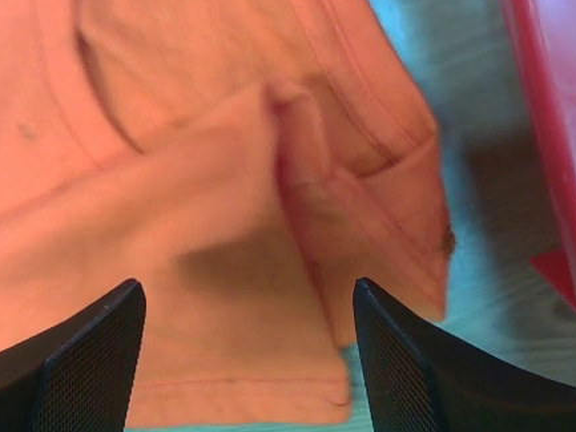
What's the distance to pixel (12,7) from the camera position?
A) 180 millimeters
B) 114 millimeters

A

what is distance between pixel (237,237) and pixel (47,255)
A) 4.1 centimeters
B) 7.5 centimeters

B

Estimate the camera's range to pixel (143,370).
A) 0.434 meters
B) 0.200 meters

B

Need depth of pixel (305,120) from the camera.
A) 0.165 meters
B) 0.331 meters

A

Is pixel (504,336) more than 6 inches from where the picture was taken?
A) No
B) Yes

B

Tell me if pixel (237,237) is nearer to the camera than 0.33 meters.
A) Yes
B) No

A

